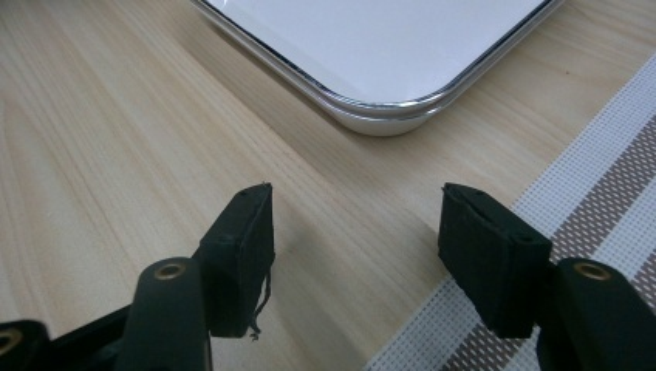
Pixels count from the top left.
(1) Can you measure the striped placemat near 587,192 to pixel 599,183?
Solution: 0.6cm
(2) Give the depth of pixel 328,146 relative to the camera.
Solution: 13.0cm
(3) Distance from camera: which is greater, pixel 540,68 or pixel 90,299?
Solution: pixel 540,68
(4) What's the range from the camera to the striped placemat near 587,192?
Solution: 11.2cm
